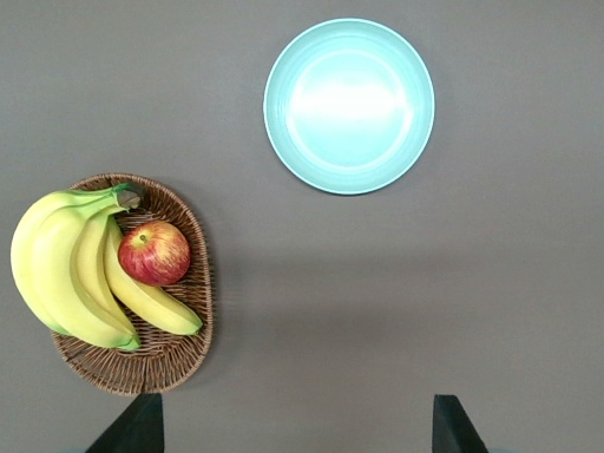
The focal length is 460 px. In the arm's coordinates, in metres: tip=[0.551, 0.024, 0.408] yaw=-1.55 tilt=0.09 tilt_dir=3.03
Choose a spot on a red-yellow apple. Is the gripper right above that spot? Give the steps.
Red-yellow apple: pixel (155, 250)
Spot straight below the gripper: (323, 223)
Error right in the image ≈ -0.185 m
Error up in the image ≈ -0.016 m
Image right, in the arm's axes = (cos(yaw), sin(yaw)) = (cos(-1.55), sin(-1.55)) = (0.021, -1.000)
Image up, in the arm's axes = (-sin(yaw), cos(yaw)) = (1.000, 0.021)
Move = error right · image right + error up · image up = -0.185 · (0.021, -1.000) + (-0.016) · (1.000, 0.021) = (-0.020, 0.185) m
New position = tip + move = (0.551, 0.024) + (-0.020, 0.185) = (0.531, 0.209) m
Distance to move = √((-0.020)² + 0.185²) = 0.186 m
Lined up (within 0.02 m)? 0.186 ≥ 0.02, so no
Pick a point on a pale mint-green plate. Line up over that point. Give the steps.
Pale mint-green plate: pixel (349, 96)
Spot straight below the gripper: (323, 223)
Error right in the image ≈ 0.033 m
Error up in the image ≈ 0.152 m
Image right, in the arm's axes = (cos(yaw), sin(yaw)) = (cos(-1.55), sin(-1.55)) = (0.021, -1.000)
Image up, in the arm's axes = (-sin(yaw), cos(yaw)) = (1.000, 0.021)
Move = error right · image right + error up · image up = 0.033 · (0.021, -1.000) + 0.152 · (1.000, 0.021) = (0.153, -0.030) m
New position = tip + move = (0.551, 0.024) + (0.153, -0.030) = (0.704, -0.006) m
Distance to move = √(0.153² + (-0.030)²) = 0.156 m
Lined up to begin with (within 0.02 m)? 0.156 ≥ 0.02, so no
